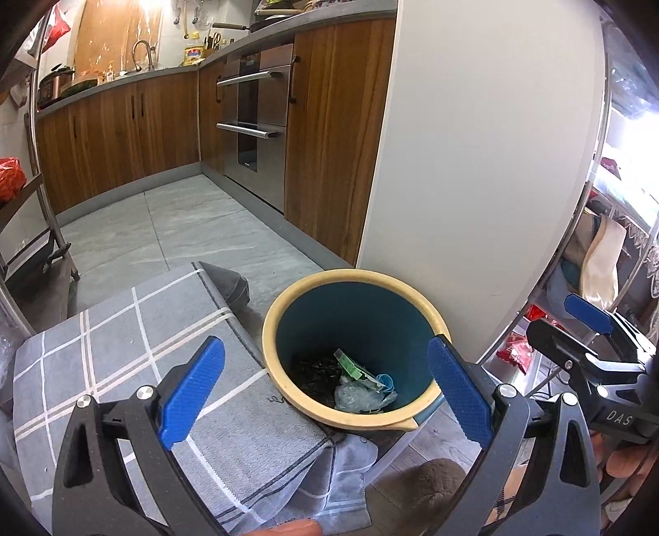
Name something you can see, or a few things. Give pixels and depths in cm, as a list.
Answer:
- green packet [349, 365]: 41.6 cm
- grey checked cloth [123, 350]: 27.8 cm
- oven [251, 123]: 83.7 cm

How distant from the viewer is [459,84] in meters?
0.231

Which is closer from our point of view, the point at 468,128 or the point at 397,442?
the point at 468,128

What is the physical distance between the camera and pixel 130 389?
0.776ft

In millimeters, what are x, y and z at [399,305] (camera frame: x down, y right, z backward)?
(59, 122, -405)

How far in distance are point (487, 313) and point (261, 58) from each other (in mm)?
987

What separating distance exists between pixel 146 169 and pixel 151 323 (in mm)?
1461

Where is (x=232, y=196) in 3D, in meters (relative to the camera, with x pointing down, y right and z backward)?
(-0.390, -0.496, -1.236)

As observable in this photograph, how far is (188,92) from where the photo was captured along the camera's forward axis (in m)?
1.134

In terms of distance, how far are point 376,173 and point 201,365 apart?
0.397m

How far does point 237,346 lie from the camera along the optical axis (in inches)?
12.57

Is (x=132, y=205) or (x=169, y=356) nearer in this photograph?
(x=169, y=356)

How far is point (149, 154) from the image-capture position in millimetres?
1196

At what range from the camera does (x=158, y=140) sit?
1.189 metres

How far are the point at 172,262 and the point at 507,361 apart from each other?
1102 millimetres

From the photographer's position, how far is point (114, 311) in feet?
1.075

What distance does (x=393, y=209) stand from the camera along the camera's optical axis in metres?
0.401

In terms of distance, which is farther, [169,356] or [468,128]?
[169,356]
